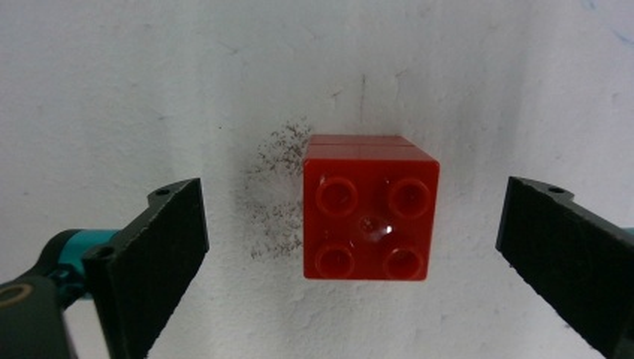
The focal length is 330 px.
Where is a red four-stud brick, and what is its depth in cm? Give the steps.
Pixel: (370, 217)
Edges: (304, 219), (432, 219)
Size in pixels = 432 - 304 = 128 px
Physical size ≈ 3.0 cm
Depth = focal length · physical size / size in pixels = 330 · 3.0 / 128 = 7.7 cm
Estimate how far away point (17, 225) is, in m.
0.126
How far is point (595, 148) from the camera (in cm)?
11.3
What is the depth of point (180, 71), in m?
0.108
